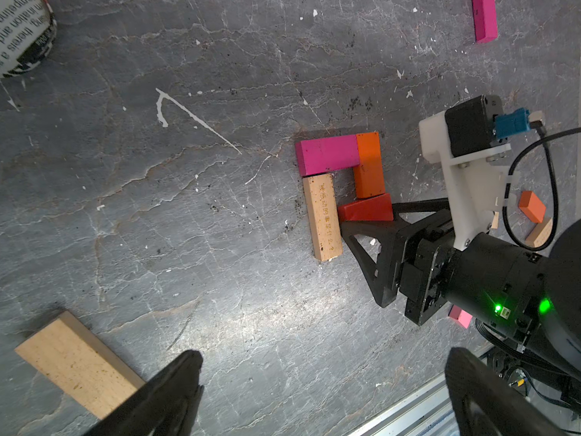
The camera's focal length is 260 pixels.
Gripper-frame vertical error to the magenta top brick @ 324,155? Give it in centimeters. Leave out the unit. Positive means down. -3.1
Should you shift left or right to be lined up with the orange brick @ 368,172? right
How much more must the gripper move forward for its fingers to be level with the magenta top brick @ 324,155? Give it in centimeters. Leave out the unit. 17.6
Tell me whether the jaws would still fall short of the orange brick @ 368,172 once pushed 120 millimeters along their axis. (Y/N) Y.
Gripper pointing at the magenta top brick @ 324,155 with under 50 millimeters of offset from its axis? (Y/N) Y.
